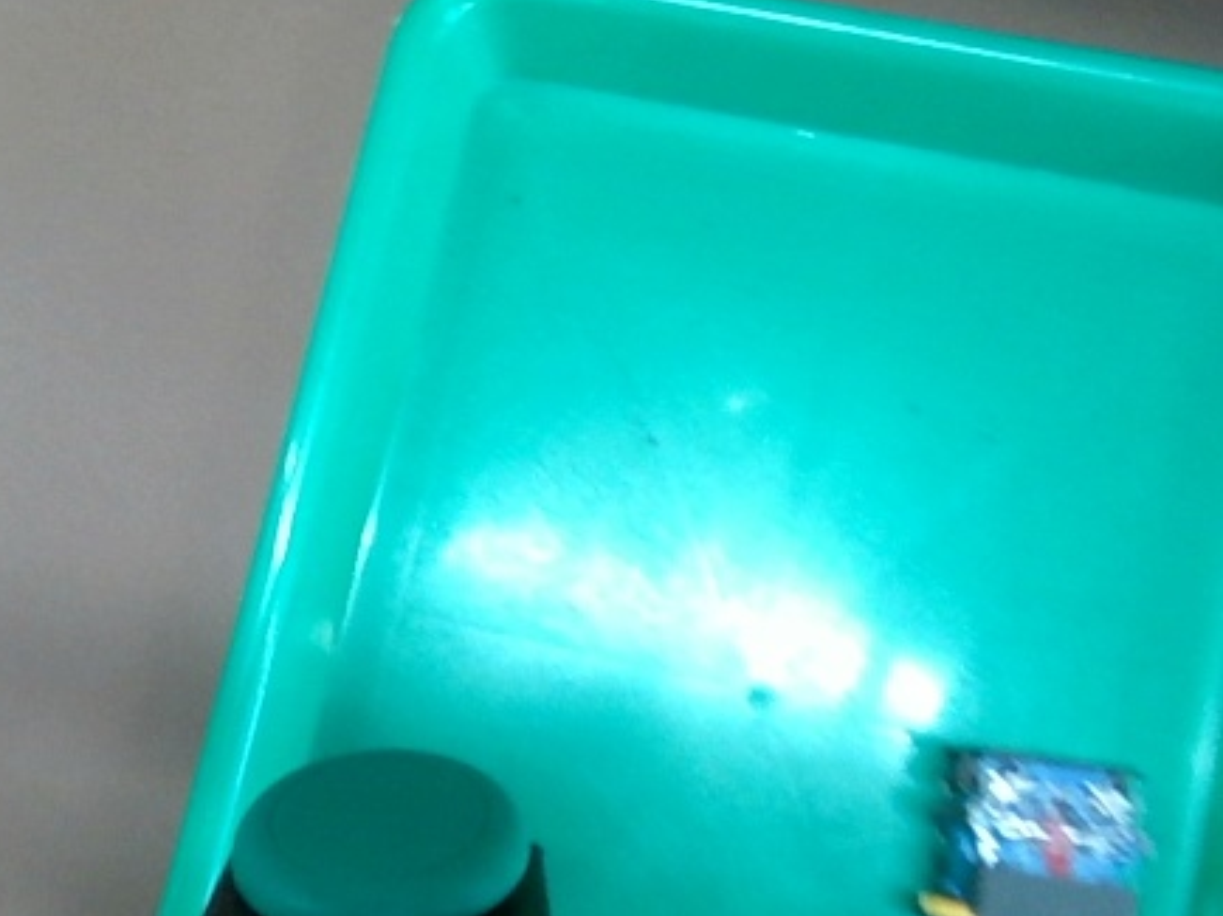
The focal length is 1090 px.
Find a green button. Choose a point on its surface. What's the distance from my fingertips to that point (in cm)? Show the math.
Where the fingertips would meet: at (394, 911), depth ≈ 16.4 cm
Green button: at (381, 846), depth ≈ 14.0 cm
Ahead = object depth - fingertip depth = 14.0 - 16.4 = -2.4 cm
Right of the fingertips ≈ 0.0 cm
Down from the fingertips ≈ -1.7 cm
Distance = sqrt(ahead^2 + right^2 + down^2) = sqrt((-2.4)^2 + 0.0^2 + (-1.7)^2) = 2.9 cm
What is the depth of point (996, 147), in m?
0.275
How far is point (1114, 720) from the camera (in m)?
0.260
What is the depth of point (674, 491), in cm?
27.7
